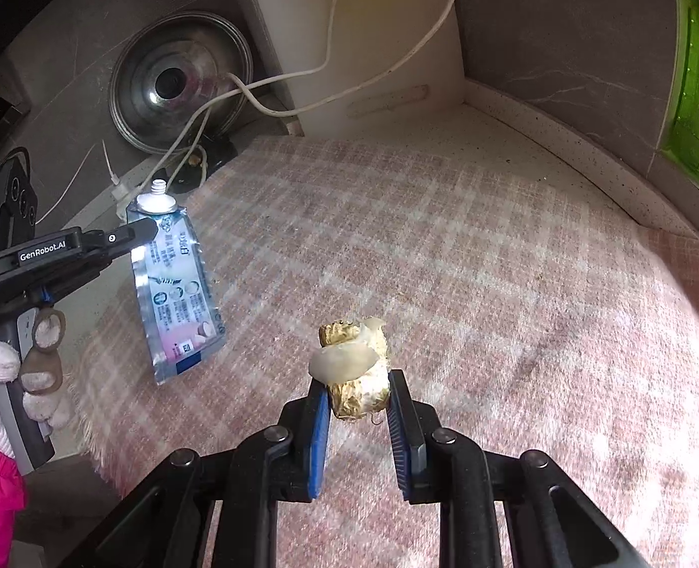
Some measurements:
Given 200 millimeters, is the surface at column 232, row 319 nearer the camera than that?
No.
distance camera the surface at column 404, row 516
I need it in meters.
0.131 meters.
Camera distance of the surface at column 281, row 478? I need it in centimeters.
6.4 centimeters.
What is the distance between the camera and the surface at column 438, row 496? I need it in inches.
2.4 inches.
